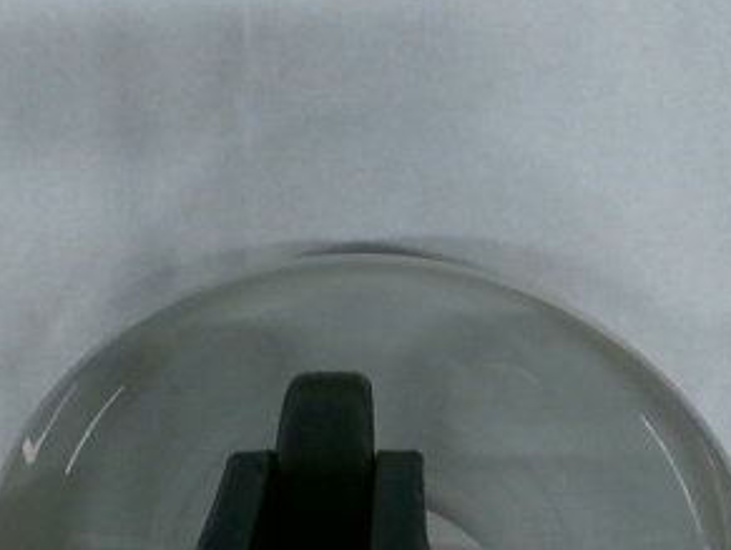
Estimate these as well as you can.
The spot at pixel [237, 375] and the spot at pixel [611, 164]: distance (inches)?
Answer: 3.5 inches
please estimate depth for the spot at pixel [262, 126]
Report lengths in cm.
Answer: 20.7 centimetres
